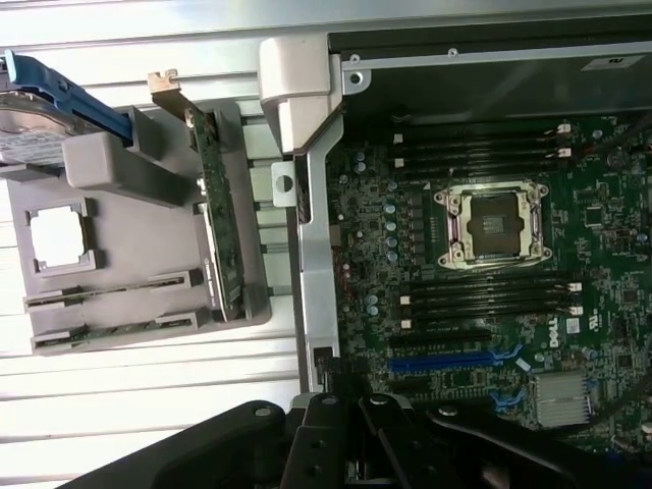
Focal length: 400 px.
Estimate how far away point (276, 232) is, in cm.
37.1
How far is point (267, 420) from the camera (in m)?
0.096
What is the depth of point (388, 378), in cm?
35.6
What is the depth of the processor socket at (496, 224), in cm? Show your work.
Actual size ≈ 8.3 cm
Endpoints: (447, 228), (540, 222)
Size in the image = √((540 − 447)² + (228 − 222)²) = 93 px
Distance = focal length × actual size / size in the image = 400 × 8.3 / 93 = 35.7 cm
